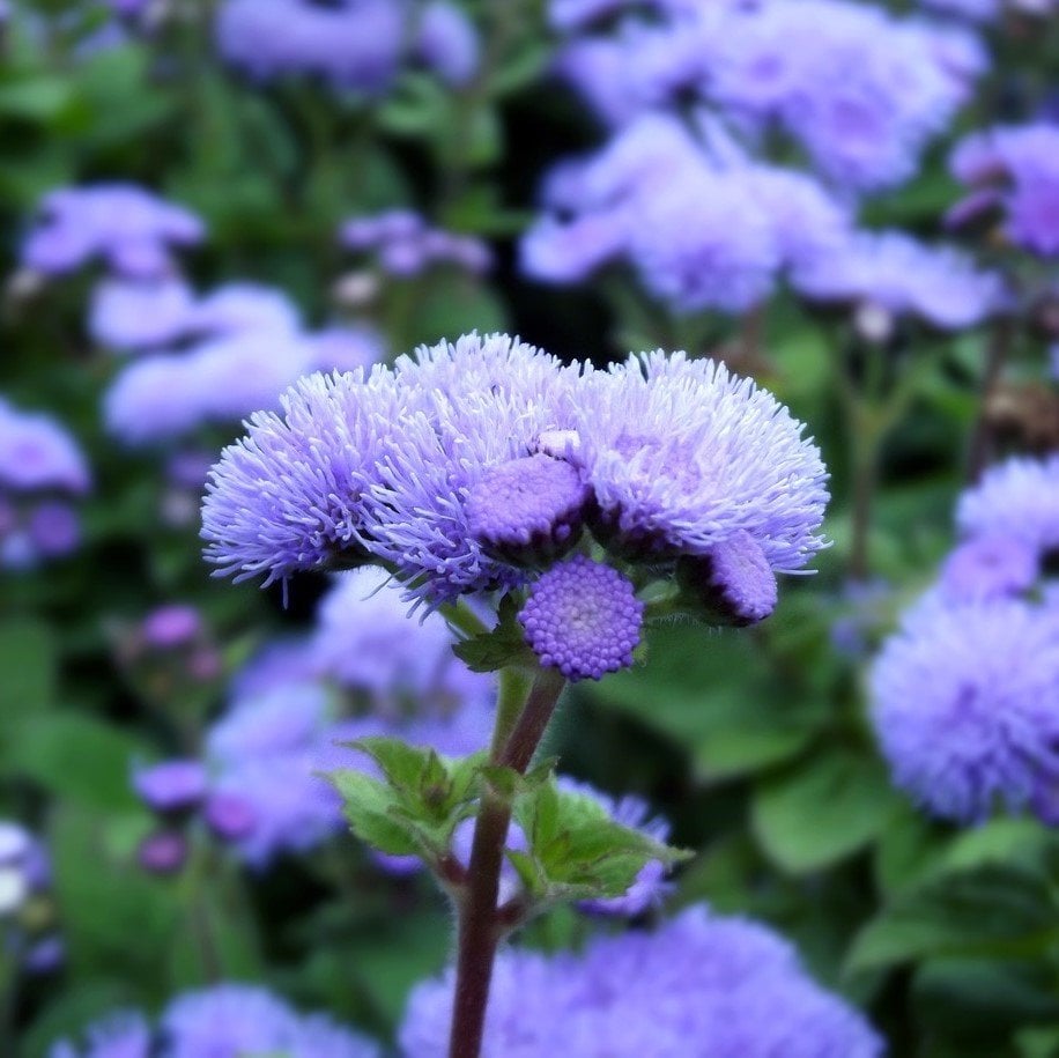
<question>What's the distance from my viewpoint to the green leaf located at (822, 811)? A rough figure will do.</question>
<answer>~21 centimeters</answer>
<question>please estimate depth for the clustered flower disc located at (583, 619)
A rough figure will do.</question>
<answer>~11 centimeters</answer>
<question>From this vantage point, how far off is the purple ageratum flower head located at (456, 453)? A rough figure will do.</question>
<answer>~12 centimeters</answer>
<question>Let me check the distance from the clustered flower disc located at (583, 619) to the green leaf located at (822, 811). A rough figure will do.</question>
<answer>~10 centimeters</answer>
